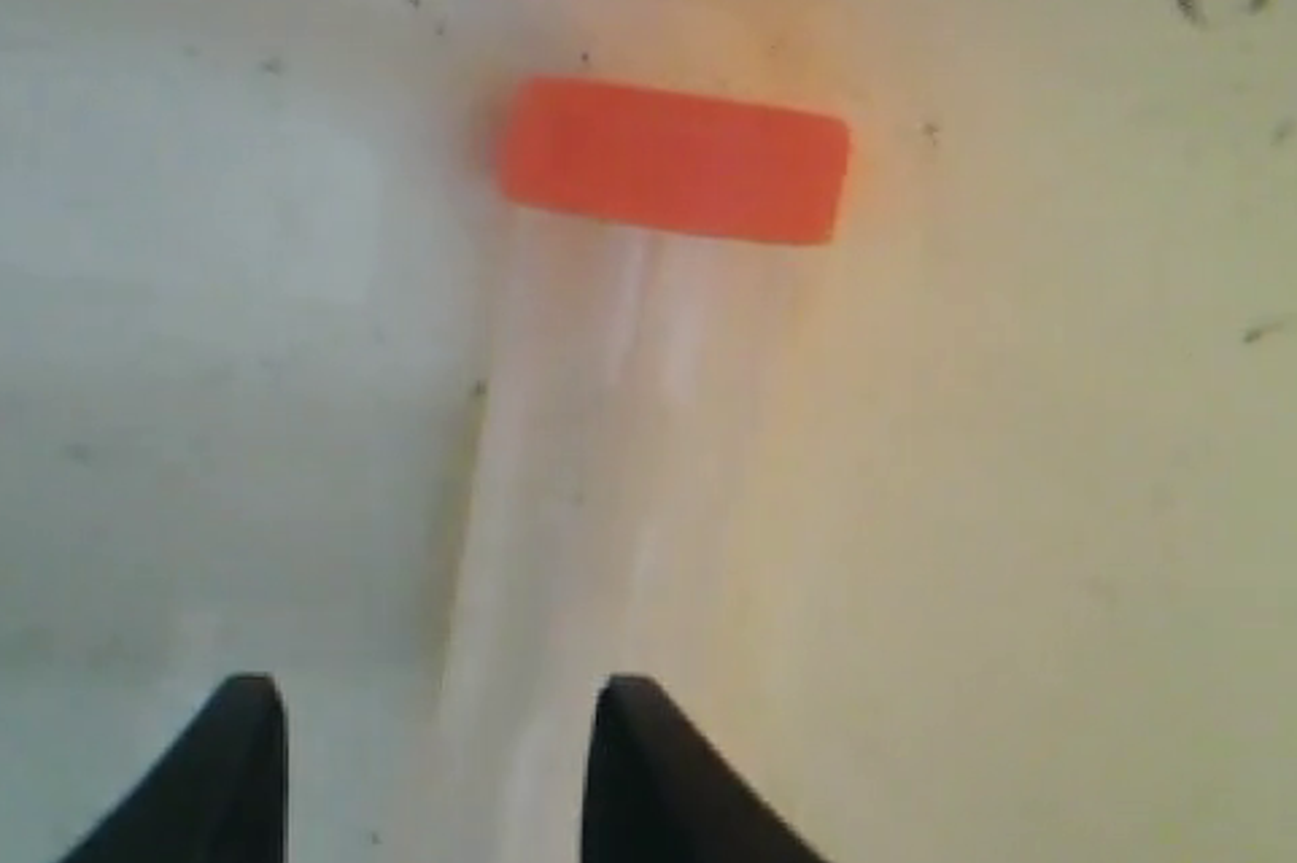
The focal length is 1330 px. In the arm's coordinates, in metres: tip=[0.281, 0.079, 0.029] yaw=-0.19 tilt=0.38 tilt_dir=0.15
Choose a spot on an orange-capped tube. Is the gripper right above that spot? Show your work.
Orange-capped tube: pixel (540, 508)
Spot straight below the gripper: (343, 642)
Offset right in the picture ≈ 0.023 m
Offset up in the picture ≈ 0.014 m
Picture right, in the arm's axes = (cos(yaw), sin(yaw)) = (cos(-0.19), sin(-0.19)) = (0.982, -0.189)
Picture up, in the arm's axes = (-sin(yaw), cos(yaw)) = (0.189, 0.982)
Move = offset right × picture right + offset up × picture up = 0.023 × (0.982, -0.189) + 0.014 × (0.189, 0.982) = (0.025, 0.009) m
Goal = tip + move = (0.281, 0.079) + (0.025, 0.009) = (0.306, 0.088) m
Length of the move = √(0.025² + 0.009²) = 0.027 m
Lined up (within 0.02 m)? 0.027 ≥ 0.02, so no
